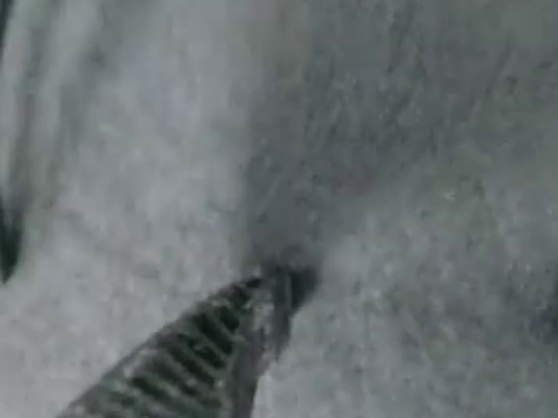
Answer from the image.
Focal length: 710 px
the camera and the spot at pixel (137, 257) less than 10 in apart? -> Yes.
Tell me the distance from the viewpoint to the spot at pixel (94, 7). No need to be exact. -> About 4 in from the camera.
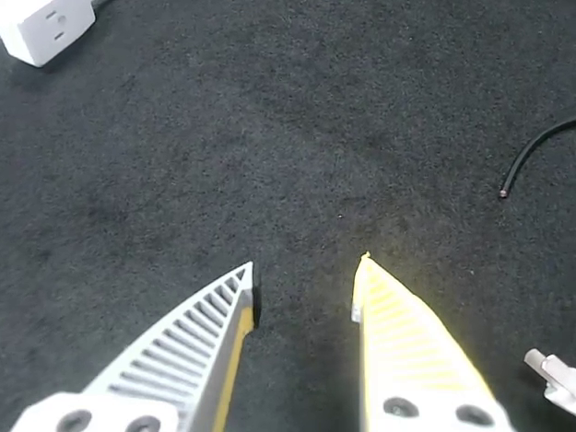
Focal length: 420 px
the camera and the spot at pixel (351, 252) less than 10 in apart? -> Yes.
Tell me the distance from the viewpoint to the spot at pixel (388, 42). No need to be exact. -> About 9 in from the camera.
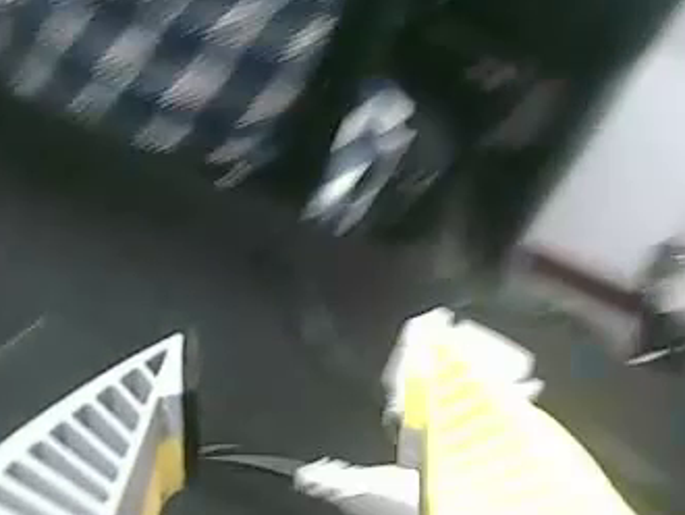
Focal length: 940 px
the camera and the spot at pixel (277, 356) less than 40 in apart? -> Yes.
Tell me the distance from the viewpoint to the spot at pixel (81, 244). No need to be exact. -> About 17 in from the camera.
